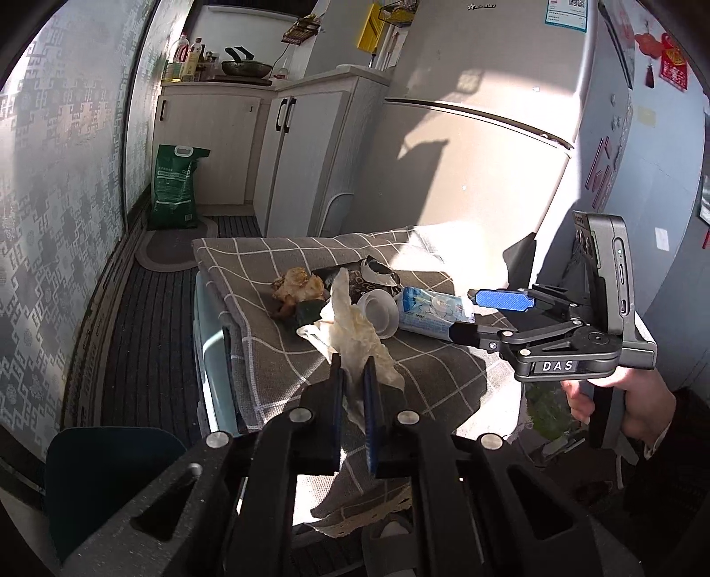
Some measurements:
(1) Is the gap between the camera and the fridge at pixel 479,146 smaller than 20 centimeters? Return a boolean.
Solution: False
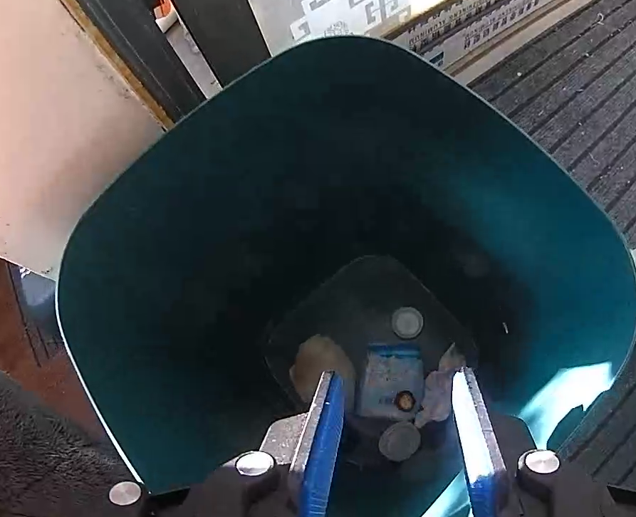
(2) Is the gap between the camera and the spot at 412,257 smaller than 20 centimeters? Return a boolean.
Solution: False
